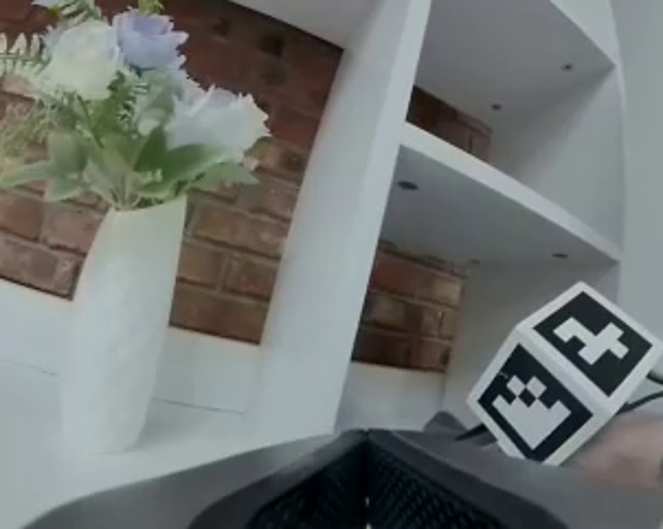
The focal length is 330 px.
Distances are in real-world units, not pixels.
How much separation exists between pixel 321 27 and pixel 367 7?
83 mm

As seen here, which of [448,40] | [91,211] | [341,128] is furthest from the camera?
[91,211]

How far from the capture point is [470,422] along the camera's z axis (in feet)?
1.24

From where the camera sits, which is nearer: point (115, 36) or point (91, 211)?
point (115, 36)

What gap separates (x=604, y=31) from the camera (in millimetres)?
301

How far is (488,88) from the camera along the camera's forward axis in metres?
0.41

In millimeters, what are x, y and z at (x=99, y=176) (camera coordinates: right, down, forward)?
(-154, -58, 196)

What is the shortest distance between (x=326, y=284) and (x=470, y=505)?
0.14m

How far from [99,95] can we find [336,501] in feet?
0.67

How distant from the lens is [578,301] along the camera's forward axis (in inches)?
6.18

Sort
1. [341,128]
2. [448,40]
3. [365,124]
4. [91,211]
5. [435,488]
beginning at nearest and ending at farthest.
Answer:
[435,488] → [365,124] → [341,128] → [448,40] → [91,211]

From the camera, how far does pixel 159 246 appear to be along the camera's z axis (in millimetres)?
227

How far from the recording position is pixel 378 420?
0.41 metres

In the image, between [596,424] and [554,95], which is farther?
[554,95]

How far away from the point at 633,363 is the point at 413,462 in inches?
5.21

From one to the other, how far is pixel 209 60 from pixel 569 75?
0.50 meters

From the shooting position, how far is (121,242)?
213 millimetres

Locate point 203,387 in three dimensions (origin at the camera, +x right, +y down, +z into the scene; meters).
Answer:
(-0.146, 0.137, 0.352)

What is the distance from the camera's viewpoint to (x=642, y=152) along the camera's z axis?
24.6 cm

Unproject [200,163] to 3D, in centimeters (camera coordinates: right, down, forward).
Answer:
(-8.2, -6.3, 19.9)

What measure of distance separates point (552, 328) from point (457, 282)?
1.445 ft

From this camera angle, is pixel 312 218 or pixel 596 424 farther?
pixel 312 218

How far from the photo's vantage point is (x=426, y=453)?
3.37 inches
